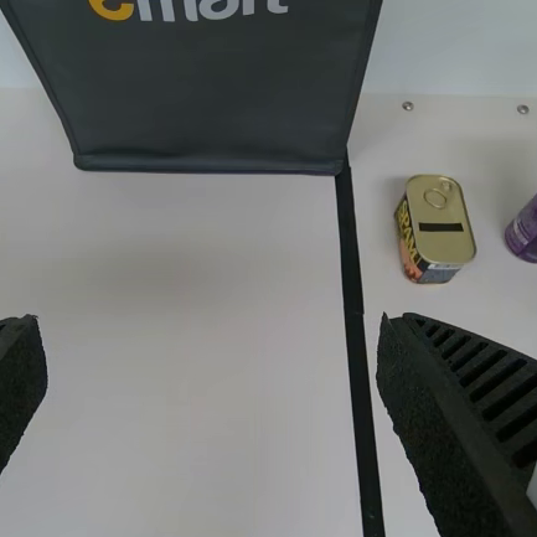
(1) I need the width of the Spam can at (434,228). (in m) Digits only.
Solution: 0.065
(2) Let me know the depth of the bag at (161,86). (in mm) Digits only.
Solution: 448
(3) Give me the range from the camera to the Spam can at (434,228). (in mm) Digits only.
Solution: 464
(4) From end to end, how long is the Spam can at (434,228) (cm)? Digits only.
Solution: 11.1
